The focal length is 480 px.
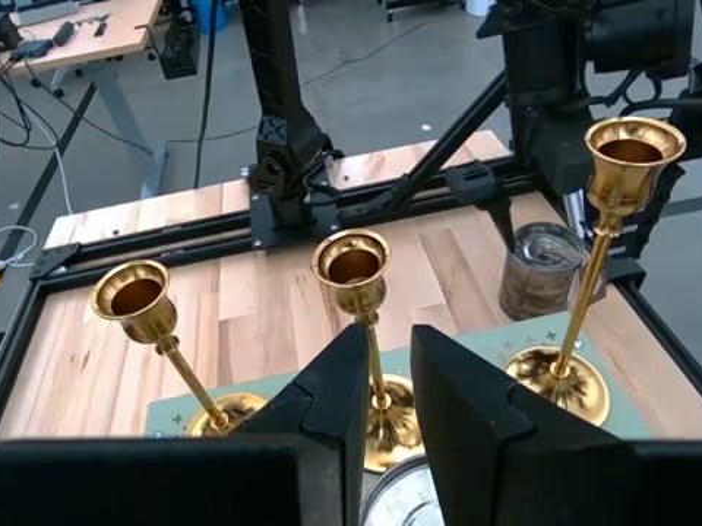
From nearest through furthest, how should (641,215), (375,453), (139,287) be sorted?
(139,287) < (375,453) < (641,215)

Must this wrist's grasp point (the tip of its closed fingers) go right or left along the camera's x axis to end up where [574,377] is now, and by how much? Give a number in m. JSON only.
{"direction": "right", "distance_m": 0.134}

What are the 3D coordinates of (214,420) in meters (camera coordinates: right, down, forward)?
(-0.093, 0.107, 0.319)

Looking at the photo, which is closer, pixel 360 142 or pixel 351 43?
pixel 360 142

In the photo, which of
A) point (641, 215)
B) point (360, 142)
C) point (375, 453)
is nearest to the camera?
point (375, 453)

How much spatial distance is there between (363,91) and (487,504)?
3034 mm

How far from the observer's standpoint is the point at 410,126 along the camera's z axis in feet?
8.385

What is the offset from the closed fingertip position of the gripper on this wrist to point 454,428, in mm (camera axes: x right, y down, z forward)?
(7, 7, -33)

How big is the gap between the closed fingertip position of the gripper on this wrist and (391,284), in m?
0.499

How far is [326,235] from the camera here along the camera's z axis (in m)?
0.667

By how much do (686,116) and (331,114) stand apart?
2.230 meters

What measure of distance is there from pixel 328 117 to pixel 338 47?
3.350 ft

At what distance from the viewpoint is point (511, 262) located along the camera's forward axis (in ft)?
1.659

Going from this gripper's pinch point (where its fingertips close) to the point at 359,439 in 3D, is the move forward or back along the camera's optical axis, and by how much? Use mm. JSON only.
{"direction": "back", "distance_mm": 33}

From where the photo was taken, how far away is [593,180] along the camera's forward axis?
18.7 cm

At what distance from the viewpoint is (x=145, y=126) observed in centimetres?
288.9

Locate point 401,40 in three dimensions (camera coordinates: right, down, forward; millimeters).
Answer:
(363, -1608, 3416)

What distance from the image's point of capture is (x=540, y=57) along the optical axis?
384 millimetres

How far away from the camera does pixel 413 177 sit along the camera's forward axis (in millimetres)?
662

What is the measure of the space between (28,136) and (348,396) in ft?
11.123

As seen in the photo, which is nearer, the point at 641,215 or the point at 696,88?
the point at 696,88

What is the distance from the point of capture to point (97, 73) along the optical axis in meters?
2.058

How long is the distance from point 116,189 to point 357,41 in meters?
2.056

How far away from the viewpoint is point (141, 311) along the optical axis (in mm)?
188

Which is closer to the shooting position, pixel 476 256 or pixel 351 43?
pixel 476 256

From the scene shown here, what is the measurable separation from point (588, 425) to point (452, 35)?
376.3 centimetres

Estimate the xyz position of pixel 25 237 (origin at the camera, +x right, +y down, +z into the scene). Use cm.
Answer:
(-157.6, -12.4, 226.6)
